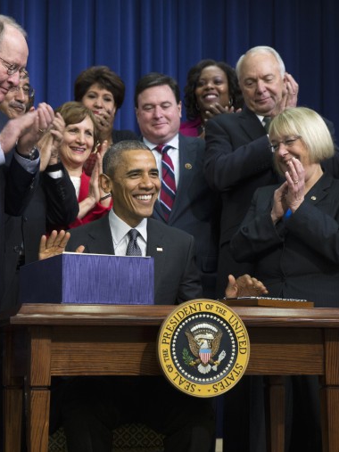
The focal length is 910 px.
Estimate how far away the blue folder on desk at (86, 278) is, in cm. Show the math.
Edge pixels: (18, 277), (154, 279)
True size ≈ 34.8 cm
Size in pixels = √((154 - 18)² + (279 - 277)²) = 136 px
Depth = focal length · true size / size in pixels = 910 · 34.8 / 136 = 232.9 cm
